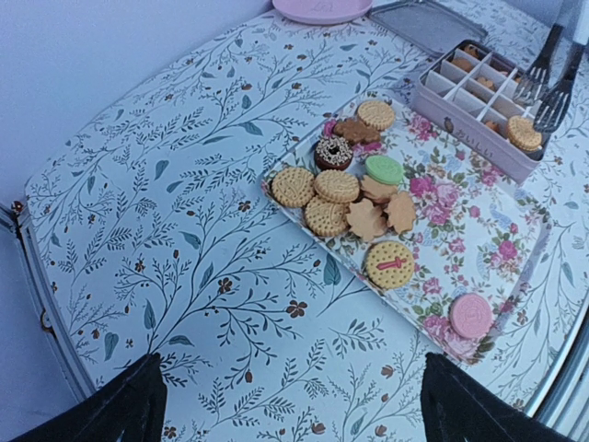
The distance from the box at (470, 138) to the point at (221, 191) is 30.4 cm.
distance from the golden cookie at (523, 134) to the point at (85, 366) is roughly 56.2 cm
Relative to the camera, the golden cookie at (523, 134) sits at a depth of 28.2 cm.
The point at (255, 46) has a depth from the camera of 48.2 cm.
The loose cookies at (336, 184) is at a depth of 31.7 cm.
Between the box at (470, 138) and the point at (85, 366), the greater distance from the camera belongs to the box at (470, 138).
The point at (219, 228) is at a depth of 33.4 cm.
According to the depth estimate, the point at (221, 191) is 35.6 cm from the camera.
